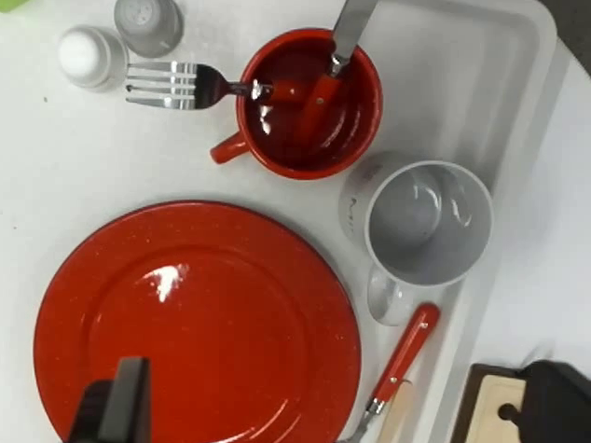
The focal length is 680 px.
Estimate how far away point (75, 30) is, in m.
0.430
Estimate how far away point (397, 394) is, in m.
0.551
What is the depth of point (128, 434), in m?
0.125
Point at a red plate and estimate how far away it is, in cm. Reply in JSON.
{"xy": [193, 288], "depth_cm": 53.0}
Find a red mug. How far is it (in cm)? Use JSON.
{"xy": [289, 62], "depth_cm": 44.0}
